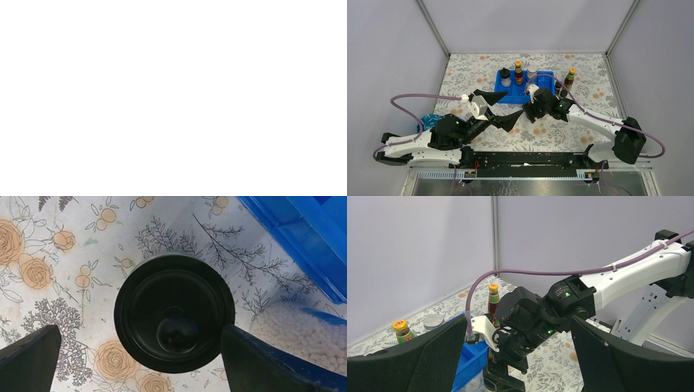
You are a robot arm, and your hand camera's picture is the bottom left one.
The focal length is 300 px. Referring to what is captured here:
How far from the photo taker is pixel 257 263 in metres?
0.261

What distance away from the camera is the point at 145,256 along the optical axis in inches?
10.10

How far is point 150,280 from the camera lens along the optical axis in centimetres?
14.8

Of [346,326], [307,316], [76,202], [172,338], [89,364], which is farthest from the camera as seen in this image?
[89,364]

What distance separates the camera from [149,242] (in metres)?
0.255

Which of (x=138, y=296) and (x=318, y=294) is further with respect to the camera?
(x=318, y=294)

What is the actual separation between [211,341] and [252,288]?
0.408ft

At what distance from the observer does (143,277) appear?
0.149 meters

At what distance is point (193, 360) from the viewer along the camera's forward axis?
15.5cm

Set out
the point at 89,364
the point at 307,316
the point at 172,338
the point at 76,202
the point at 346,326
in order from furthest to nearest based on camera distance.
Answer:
the point at 89,364 > the point at 76,202 > the point at 307,316 > the point at 346,326 > the point at 172,338

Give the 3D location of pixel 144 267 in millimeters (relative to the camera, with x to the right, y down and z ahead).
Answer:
(-15, -13, 150)

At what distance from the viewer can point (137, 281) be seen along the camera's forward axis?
0.489 ft

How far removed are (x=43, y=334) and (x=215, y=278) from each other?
84 millimetres

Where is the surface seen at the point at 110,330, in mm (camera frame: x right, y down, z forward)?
(-57, 32, 265)

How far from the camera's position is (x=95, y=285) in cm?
25.8

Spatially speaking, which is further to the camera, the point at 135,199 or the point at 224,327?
the point at 135,199

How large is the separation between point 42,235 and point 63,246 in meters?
0.021

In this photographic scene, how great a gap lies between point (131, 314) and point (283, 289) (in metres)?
0.162

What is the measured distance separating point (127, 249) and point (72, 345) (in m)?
0.100

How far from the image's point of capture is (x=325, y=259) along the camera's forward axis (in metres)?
0.212

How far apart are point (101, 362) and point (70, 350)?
0.031 m

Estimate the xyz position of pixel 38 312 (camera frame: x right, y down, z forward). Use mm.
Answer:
(-122, 17, 260)

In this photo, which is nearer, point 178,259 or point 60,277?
point 178,259
